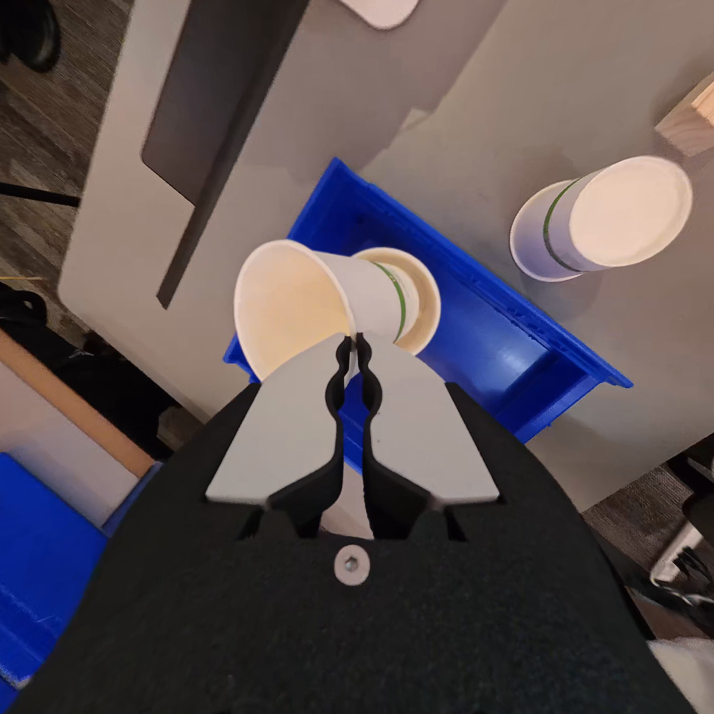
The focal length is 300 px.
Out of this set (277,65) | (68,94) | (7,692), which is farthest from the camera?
(68,94)

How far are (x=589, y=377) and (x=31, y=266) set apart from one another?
2.232 meters

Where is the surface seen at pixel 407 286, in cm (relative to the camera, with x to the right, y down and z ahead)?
(3.5, -4.9, 20.9)

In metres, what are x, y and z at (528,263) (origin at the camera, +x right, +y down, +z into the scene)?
(0.165, -0.091, 0.289)

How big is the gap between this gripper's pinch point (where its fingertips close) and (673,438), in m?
0.381

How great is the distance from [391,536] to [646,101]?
47.5cm

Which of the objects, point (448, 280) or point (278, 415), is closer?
point (278, 415)

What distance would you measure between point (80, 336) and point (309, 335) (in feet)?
6.202

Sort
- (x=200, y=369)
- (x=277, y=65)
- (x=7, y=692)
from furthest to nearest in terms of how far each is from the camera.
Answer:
(x=7, y=692), (x=200, y=369), (x=277, y=65)

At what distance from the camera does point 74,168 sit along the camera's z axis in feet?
4.132

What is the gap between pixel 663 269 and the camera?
0.275m

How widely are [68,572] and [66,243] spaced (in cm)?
160.6

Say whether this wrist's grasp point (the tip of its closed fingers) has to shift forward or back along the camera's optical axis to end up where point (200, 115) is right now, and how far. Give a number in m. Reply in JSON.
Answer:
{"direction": "forward", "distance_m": 0.200}

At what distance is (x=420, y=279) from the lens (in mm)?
223

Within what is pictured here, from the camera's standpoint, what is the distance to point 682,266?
0.890ft

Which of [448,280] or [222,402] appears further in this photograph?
[222,402]

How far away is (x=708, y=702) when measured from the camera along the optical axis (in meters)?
0.287

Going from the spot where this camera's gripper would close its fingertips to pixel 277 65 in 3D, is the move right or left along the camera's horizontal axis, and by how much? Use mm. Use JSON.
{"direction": "left", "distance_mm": 81}

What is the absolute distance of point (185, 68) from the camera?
33.3 cm

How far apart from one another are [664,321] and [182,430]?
67.89 inches

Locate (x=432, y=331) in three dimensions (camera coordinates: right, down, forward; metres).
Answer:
(0.057, -0.019, 0.227)

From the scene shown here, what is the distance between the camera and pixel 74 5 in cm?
107.2

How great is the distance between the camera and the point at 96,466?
409 mm

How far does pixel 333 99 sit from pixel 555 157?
8.76 inches

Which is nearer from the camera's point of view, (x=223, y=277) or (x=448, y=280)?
(x=448, y=280)

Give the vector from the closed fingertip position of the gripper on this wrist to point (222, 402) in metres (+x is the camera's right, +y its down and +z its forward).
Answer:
(-0.200, 0.077, 0.307)

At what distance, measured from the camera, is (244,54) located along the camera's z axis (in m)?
0.315
